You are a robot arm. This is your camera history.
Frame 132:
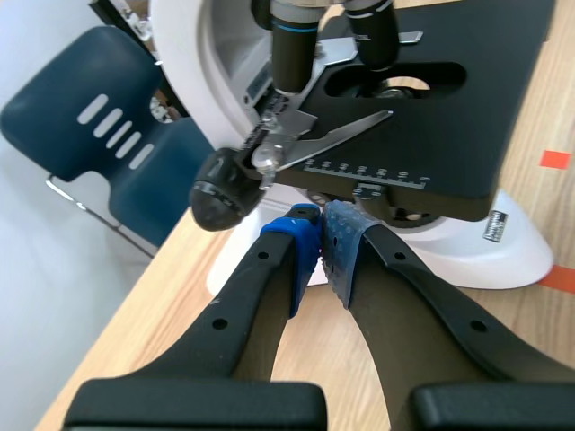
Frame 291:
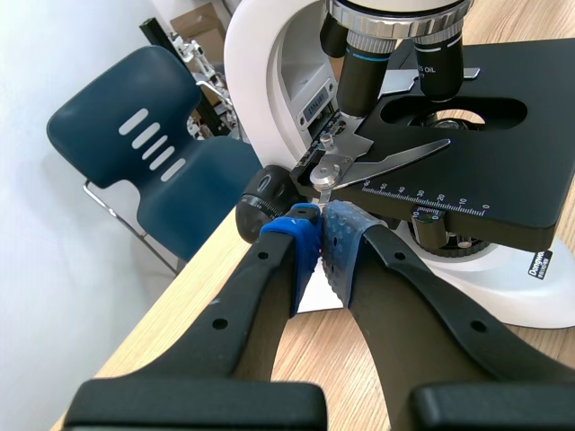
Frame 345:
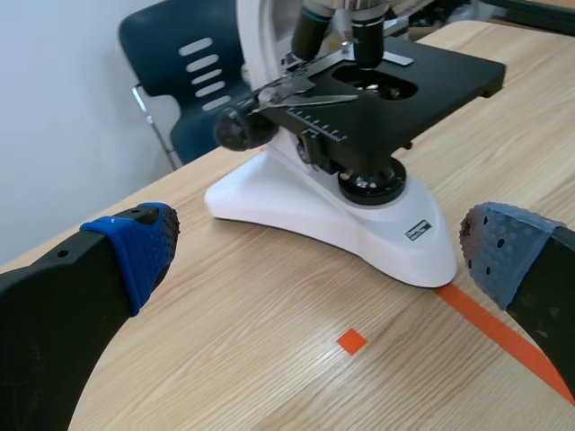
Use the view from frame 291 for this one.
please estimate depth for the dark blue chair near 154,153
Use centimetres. ~118.8 cm
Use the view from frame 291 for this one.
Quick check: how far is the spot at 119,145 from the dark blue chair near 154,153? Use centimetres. ~13.9 cm
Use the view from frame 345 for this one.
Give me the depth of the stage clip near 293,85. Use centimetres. ~28.5 cm
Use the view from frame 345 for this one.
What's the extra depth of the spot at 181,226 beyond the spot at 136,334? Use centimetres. ~10.2 cm
